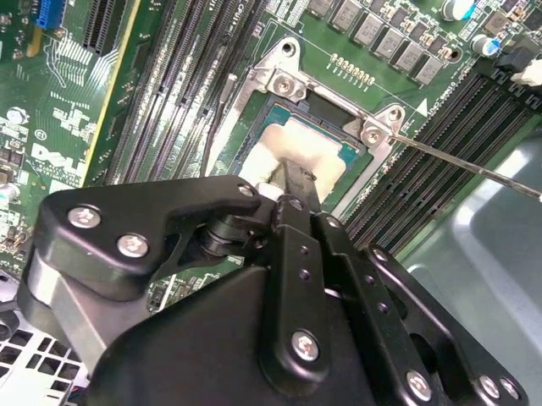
Which is nearer in depth, the cpu at pixel (329,151) or point (195,204)?
point (195,204)
Which is nearer in depth, the thin bare metal lever at pixel (461,163) or point (376,63)?
thin bare metal lever at pixel (461,163)
Which is nearer in depth, point (408,324) or point (511,193)?
point (408,324)
